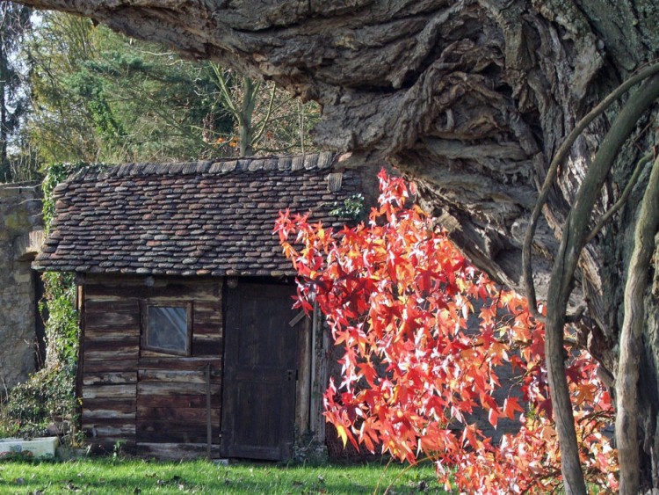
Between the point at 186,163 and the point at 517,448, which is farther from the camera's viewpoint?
the point at 186,163

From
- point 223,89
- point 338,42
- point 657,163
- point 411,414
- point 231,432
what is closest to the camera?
point 657,163

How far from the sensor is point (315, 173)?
480 inches

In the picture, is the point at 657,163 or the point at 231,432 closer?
the point at 657,163

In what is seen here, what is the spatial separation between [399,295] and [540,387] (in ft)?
2.87

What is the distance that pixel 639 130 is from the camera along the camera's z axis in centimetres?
202

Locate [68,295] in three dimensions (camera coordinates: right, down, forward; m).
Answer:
(-4.23, 0.78, 12.79)

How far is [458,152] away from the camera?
7.64ft

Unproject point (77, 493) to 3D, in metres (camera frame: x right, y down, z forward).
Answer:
(-2.38, 2.33, 7.46)

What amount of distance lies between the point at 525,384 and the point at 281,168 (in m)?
9.02

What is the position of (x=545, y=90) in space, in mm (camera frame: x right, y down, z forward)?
(583, -423, 2131)

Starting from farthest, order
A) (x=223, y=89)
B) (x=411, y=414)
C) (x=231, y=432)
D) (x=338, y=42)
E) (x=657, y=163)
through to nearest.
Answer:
(x=223, y=89), (x=231, y=432), (x=411, y=414), (x=338, y=42), (x=657, y=163)

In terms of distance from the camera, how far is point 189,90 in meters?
20.1

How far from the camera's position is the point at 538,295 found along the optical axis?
2.47 metres

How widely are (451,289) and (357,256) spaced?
533 mm

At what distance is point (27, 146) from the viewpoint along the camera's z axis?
82.7 feet

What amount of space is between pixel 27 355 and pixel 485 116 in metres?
14.3

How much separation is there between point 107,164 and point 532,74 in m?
12.0

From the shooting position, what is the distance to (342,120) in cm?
239

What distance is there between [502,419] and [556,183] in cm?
996

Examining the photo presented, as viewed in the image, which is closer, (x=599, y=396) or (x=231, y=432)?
(x=599, y=396)

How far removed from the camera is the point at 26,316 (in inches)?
584

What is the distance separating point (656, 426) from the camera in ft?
6.25
